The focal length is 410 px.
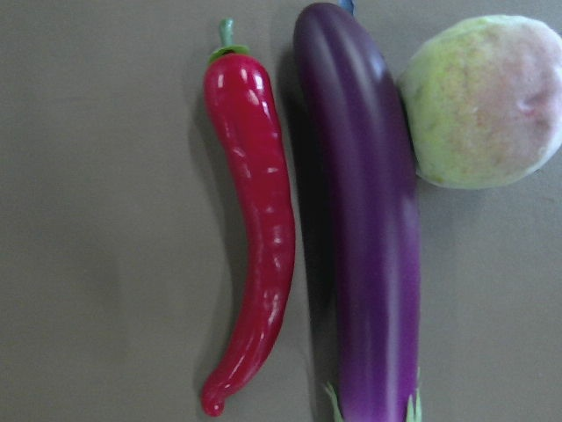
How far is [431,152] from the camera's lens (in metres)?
0.180

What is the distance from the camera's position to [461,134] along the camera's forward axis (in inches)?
6.58

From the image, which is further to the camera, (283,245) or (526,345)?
(526,345)

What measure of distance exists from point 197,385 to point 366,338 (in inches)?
3.48

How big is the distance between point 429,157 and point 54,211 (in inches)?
6.96

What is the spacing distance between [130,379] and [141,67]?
6.05 inches

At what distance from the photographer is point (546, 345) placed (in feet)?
0.781

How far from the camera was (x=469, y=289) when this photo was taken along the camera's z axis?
0.756ft

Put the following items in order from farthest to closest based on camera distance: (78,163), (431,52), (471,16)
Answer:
(471,16), (78,163), (431,52)

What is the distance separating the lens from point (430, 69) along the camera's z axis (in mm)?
172

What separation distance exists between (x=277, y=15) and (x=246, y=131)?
7.6 cm

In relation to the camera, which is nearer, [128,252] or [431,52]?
[431,52]

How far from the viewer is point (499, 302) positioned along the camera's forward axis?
0.233 metres

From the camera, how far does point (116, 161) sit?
0.200 metres

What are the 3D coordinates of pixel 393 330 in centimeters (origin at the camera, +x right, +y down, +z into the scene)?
(5.0, 5.2, 18.2)

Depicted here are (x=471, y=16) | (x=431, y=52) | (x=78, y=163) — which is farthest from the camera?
(x=471, y=16)

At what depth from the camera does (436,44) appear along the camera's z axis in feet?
0.574

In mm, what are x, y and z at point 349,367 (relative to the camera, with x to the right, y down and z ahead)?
(31, 71, 190)

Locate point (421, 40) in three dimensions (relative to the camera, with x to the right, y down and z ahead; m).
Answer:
(0.078, -0.095, 0.225)

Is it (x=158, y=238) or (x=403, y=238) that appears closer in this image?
(x=403, y=238)

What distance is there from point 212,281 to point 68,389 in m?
0.085

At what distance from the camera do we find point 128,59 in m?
0.201

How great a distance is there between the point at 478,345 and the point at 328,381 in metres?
0.089
